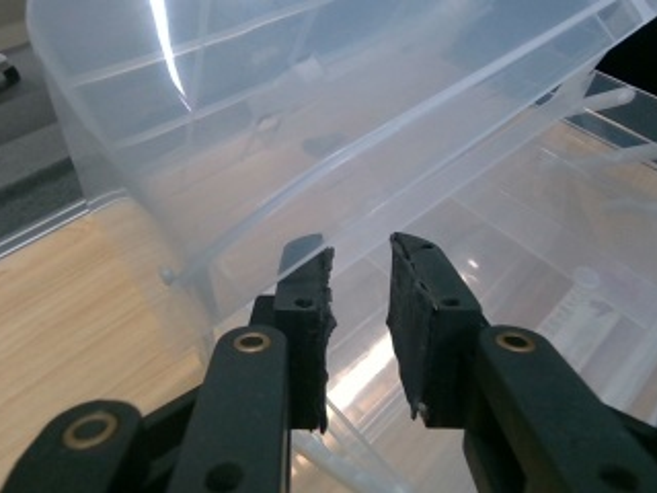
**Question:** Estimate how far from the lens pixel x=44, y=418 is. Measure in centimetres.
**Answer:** 30.4 cm from the camera.

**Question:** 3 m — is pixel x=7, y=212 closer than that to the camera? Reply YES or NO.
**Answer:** YES

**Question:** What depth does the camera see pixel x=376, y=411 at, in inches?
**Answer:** 12.5 in, roughly.

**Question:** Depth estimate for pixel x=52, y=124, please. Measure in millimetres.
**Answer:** That's 1470 mm.

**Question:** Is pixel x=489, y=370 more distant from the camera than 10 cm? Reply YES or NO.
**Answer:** NO

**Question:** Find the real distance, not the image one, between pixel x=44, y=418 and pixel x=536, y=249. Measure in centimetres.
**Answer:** Straight line: 42.9 cm.

